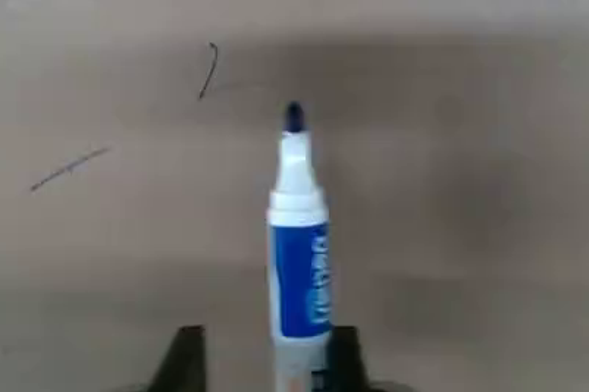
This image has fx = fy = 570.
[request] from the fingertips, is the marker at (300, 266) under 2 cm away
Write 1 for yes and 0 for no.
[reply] 0
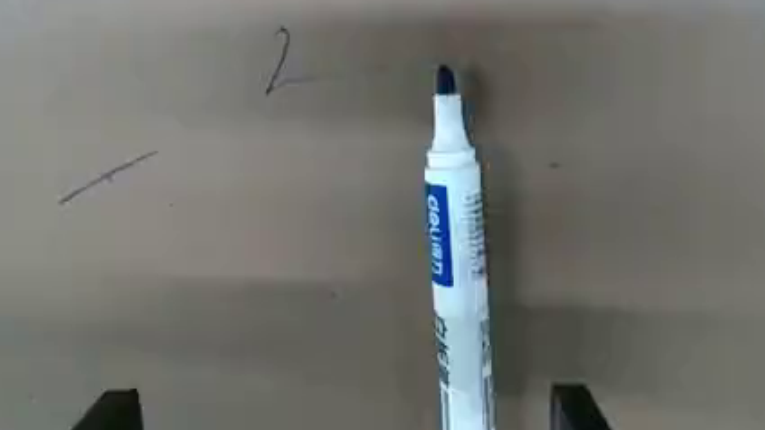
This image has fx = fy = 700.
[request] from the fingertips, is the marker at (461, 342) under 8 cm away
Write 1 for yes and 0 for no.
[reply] 1
